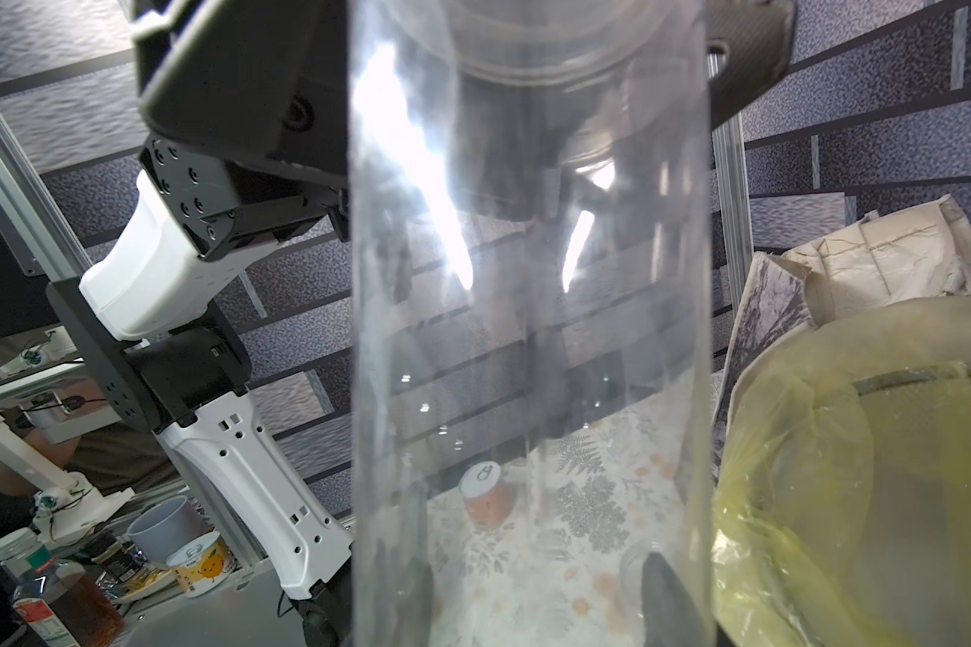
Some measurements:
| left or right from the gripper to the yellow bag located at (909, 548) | right |
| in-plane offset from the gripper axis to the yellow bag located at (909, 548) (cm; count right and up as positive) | 24, -13 |
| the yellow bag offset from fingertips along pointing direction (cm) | 11 |
